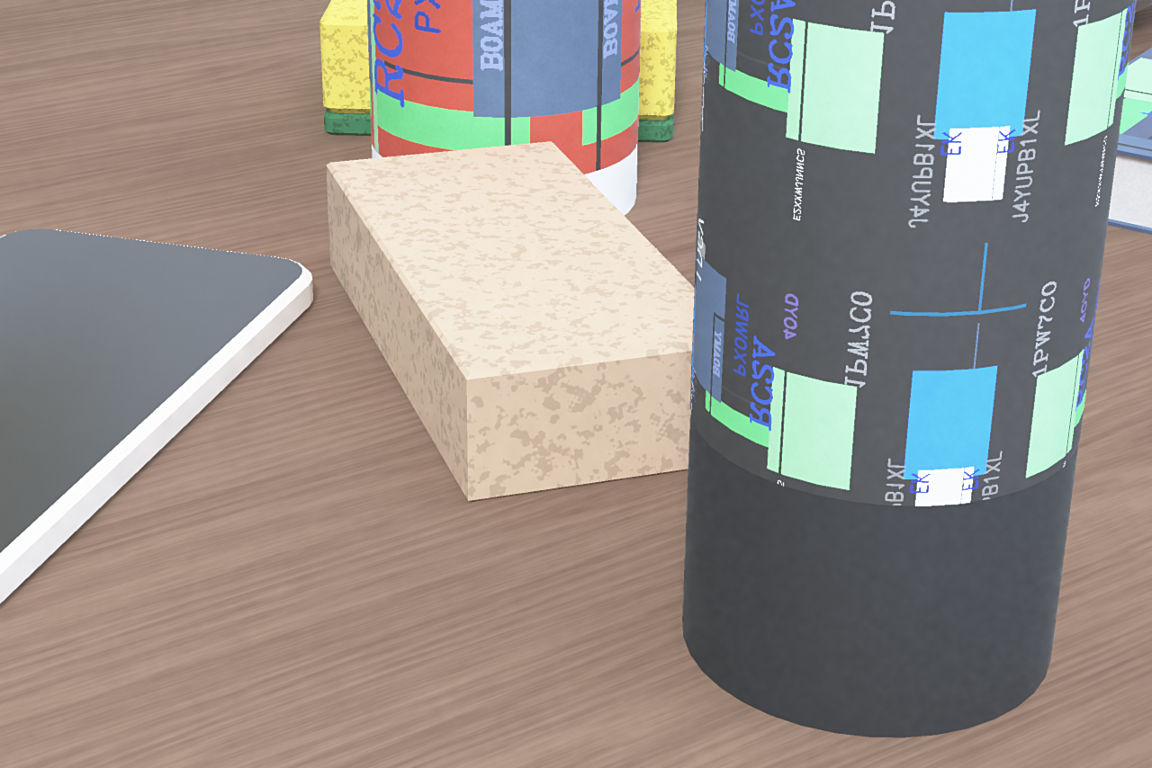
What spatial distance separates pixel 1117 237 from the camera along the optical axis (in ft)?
1.653

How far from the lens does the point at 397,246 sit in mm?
423

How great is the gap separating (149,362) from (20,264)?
0.063 m

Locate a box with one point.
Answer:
[517, 316]

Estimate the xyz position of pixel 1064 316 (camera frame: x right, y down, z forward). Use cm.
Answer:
(6.9, -1.0, 29.3)

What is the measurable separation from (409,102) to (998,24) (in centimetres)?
24.2

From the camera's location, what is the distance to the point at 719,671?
32.5 cm

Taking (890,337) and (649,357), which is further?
(649,357)

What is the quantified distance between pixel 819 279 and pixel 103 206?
27.6 cm

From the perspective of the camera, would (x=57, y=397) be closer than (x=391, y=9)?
Yes

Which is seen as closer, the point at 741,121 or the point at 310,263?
the point at 741,121

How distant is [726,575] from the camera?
0.317 m

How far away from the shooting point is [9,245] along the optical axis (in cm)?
46.9

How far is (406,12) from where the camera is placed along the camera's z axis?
48.1 cm

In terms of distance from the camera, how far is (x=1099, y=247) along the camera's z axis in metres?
0.297

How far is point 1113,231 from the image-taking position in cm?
50.8

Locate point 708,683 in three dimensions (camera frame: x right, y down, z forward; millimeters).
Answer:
(21, 47, 327)

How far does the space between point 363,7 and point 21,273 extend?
147mm
